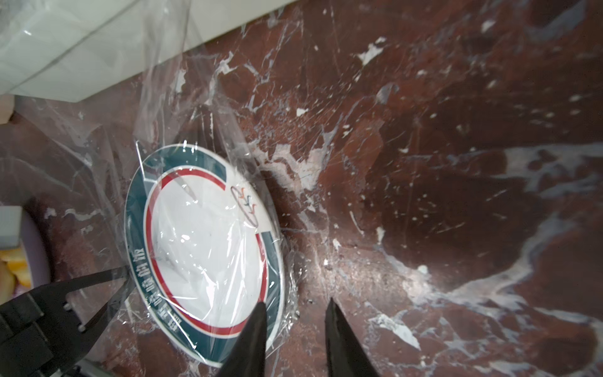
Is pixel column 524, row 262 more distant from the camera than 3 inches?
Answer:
Yep
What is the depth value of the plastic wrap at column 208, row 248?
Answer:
Somewhere near 7.4 inches.
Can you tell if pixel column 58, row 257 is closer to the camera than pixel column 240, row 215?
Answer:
Nope
